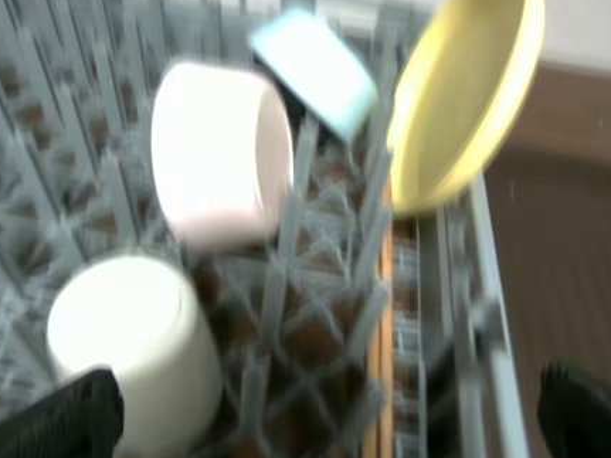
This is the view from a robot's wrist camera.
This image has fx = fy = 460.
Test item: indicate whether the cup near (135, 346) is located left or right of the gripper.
Left

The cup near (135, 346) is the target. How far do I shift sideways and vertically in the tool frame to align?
0.071 metres left and 0.046 metres down

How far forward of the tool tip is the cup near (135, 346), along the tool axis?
0.066 metres

